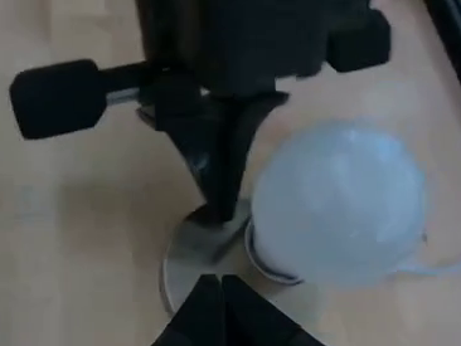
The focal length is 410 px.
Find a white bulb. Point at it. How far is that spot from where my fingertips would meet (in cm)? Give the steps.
Where the fingertips would meet: at (216, 287), depth ≈ 10.9 cm
White bulb: at (339, 193), depth ≈ 13.2 cm
Ahead = object depth - fingertip depth = 13.2 - 10.9 = 2.3 cm
Right of the fingertips ≈ 4.2 cm
Down from the fingertips ≈ -2.7 cm
Total distance = sqrt(ahead^2 + right^2 + down^2) = sqrt(2.3^2 + 4.2^2 + (-2.7)^2) = 5.5 cm
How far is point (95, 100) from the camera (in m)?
0.181
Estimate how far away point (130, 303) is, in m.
0.247
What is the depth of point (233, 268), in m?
0.258
